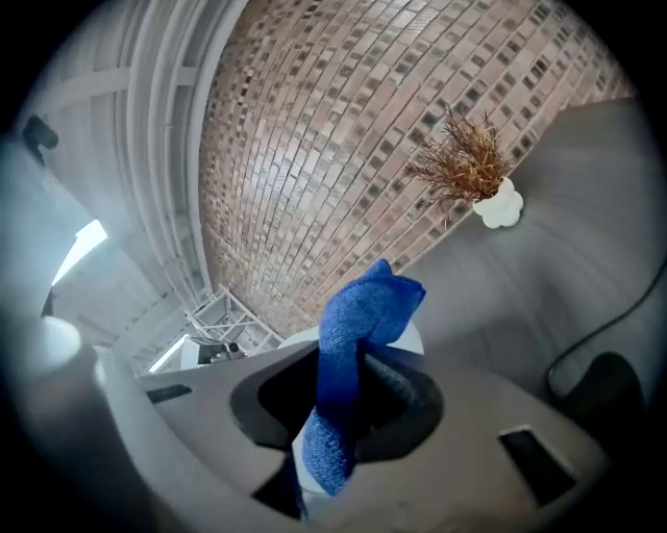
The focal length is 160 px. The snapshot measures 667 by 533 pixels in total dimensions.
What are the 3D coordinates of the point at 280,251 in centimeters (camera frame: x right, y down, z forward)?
(-36.4, -7.9, 104.3)

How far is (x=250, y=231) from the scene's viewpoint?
3.538 feet

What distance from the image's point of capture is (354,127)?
0.49m

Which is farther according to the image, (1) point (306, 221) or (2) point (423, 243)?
(1) point (306, 221)

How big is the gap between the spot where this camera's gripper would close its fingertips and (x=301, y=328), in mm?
1614

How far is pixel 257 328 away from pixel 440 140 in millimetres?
2660

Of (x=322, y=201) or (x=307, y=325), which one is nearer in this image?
(x=322, y=201)

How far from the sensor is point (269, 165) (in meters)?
0.72

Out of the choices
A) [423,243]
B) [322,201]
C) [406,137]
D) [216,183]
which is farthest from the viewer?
[216,183]

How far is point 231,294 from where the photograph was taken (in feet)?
6.61

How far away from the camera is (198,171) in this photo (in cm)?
98.6

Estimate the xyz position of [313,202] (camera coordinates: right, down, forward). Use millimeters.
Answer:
(-103, -299, 743)

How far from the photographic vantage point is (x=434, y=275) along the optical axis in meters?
0.40

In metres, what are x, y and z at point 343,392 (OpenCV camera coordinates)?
(0.006, 0.085, 0.085)

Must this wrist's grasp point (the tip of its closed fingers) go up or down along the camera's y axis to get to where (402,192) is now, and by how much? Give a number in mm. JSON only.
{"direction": "up", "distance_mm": 329}

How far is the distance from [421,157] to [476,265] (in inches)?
16.75

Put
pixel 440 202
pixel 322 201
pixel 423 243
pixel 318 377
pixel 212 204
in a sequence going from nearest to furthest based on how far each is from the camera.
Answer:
1. pixel 318 377
2. pixel 440 202
3. pixel 423 243
4. pixel 322 201
5. pixel 212 204

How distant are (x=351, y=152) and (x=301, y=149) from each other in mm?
240

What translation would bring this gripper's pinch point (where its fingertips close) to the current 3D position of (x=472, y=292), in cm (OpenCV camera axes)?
(28.1, 0.5, 14.3)

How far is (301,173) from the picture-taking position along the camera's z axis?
68.2 centimetres

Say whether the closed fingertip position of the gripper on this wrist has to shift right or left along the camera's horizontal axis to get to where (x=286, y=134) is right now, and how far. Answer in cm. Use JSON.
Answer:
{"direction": "left", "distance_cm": 21.8}

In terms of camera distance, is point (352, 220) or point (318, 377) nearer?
point (318, 377)

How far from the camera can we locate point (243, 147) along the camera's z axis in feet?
2.35

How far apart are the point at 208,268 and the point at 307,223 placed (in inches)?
83.93

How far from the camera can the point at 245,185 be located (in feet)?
2.84

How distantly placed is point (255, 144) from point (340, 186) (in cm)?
54.8

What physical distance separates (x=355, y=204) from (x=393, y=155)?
25.1cm
